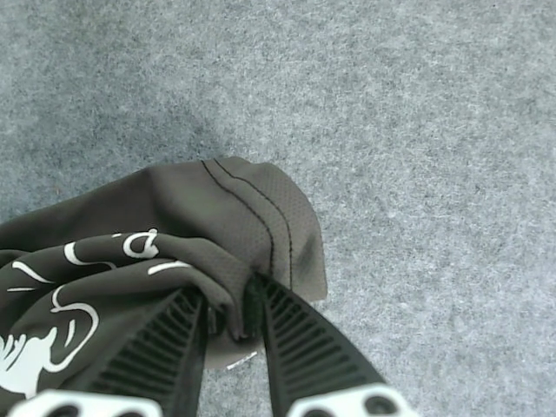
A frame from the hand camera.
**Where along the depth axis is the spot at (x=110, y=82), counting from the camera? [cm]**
23 cm from the camera.

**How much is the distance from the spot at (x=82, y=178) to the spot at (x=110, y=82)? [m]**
Approximately 0.06 m.

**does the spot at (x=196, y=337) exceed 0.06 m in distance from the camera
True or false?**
True

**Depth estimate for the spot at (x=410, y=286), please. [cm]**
I'd estimate 21 cm.

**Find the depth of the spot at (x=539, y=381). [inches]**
I'd estimate 8 in.

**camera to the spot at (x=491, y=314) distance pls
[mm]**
210 mm, roughly.

